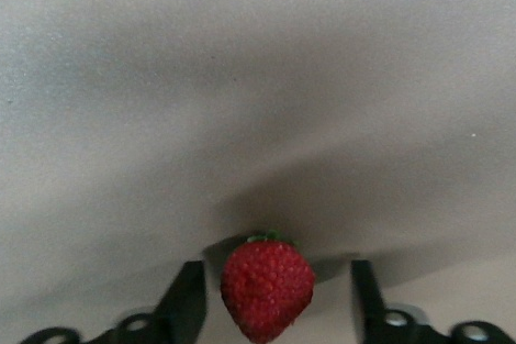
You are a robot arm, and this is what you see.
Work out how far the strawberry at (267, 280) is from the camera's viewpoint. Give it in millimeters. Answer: 140 mm
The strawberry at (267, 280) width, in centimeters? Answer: 3.0 cm
